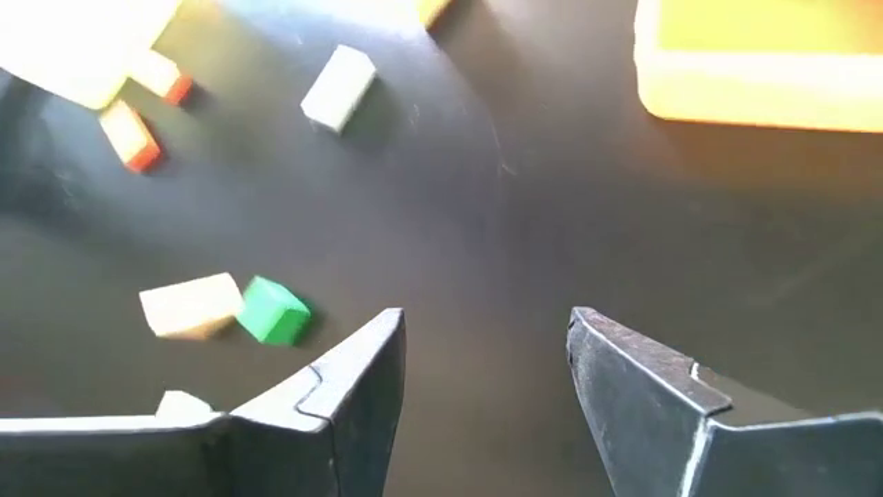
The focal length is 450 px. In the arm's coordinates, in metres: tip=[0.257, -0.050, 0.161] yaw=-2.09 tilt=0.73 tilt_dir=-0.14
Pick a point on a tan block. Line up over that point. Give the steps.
Tan block: at (191, 304)
Spot straight below the gripper: (559, 365)
Gap right in the picture ≈ -0.264 m
Gap up in the picture ≈ 0.045 m
Picture right, in the arm's axes = (cos(yaw), sin(yaw)) = (cos(-2.09), sin(-2.09)) = (-0.496, -0.868)
Picture up, in the arm's axes = (-sin(yaw), cos(yaw)) = (0.868, -0.496)
Move = gap right × picture right + gap up × picture up = -0.264 × (-0.496, -0.868) + 0.045 × (0.868, -0.496) = (0.170, 0.207) m
Goal = tip + move = (0.257, -0.050) + (0.170, 0.207) = (0.427, 0.157) m
Distance to move = √(0.170² + 0.207²) = 0.268 m
Lined up before the move (within 0.02 m)? 0.268 ≥ 0.02, so no
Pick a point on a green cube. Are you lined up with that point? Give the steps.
Green cube: at (272, 311)
Spot straight below the gripper: (559, 365)
Gap right in the picture ≈ -0.181 m
Gap up in the picture ≈ 0.035 m
Picture right, in the arm's axes = (cos(yaw), sin(yaw)) = (cos(-2.09), sin(-2.09)) = (-0.496, -0.868)
Picture up, in the arm's axes = (-sin(yaw), cos(yaw)) = (0.868, -0.496)
Move = gap right × picture right + gap up × picture up = -0.181 × (-0.496, -0.868) + 0.035 × (0.868, -0.496) = (0.120, 0.140) m
Goal = tip + move = (0.257, -0.050) + (0.120, 0.140) = (0.377, 0.090) m
Distance to move = √(0.120² + 0.140²) = 0.184 m
Lined up (within 0.02 m)? 0.184 ≥ 0.02, so no
